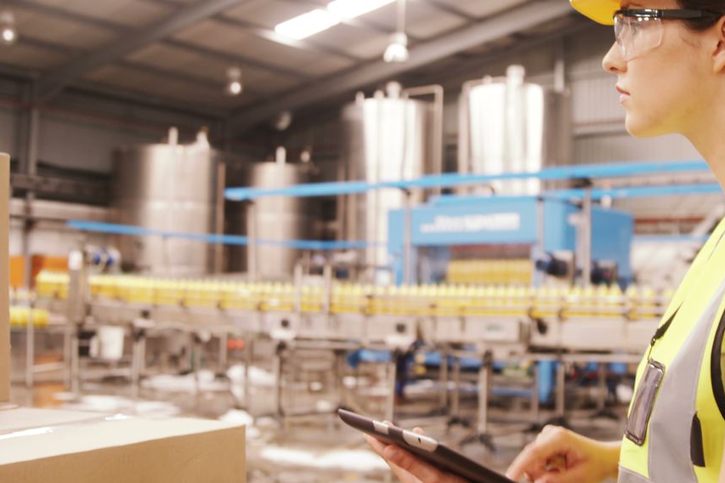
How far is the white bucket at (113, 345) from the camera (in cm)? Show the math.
Edge pixels: (112, 325), (112, 361)
Actual size ~ 35.9 cm
Size in pixels = 361 - 325 = 36 px
Focal length ~ 800 px
Distance = focal length * actual size / size in pixels = 800 * 35.9 / 36 = 797.8 cm
